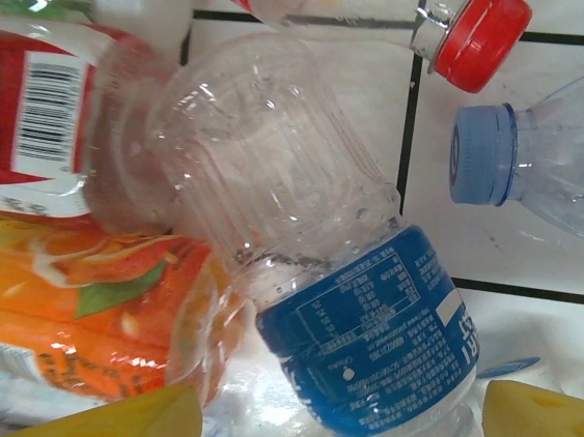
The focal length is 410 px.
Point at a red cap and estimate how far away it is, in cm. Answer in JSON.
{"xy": [490, 26], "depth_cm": 12.8}
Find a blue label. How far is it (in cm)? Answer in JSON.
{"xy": [374, 342], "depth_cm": 11.3}
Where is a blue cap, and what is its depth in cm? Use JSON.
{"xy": [482, 159], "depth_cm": 12.3}
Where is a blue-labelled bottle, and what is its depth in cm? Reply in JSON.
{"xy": [579, 157], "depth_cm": 12.5}
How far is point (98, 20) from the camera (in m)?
0.136
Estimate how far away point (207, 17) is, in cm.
17.3
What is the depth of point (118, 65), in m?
0.122
